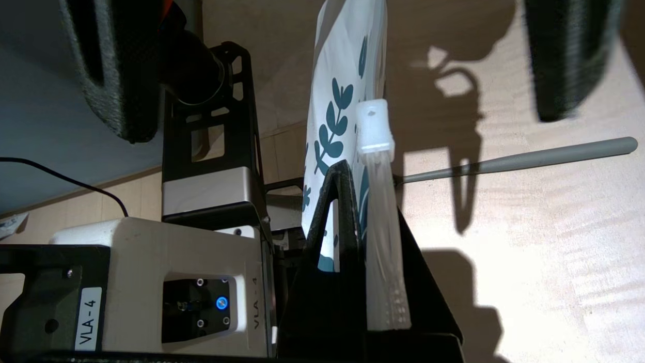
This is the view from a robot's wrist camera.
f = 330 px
Operator: Identify the one closer to the camera: the toothbrush at x=514, y=160 or the spot at pixel x=290, y=49.
Robot: toothbrush at x=514, y=160
Operator: Tell me the distance between the camera and the bag at x=343, y=59. Report lengths in centimetres.
Robot: 12.1
Operator: If you measured from the camera, would the spot at pixel x=116, y=310 or the spot at pixel x=211, y=100 be closer?
Robot: spot at pixel x=116, y=310
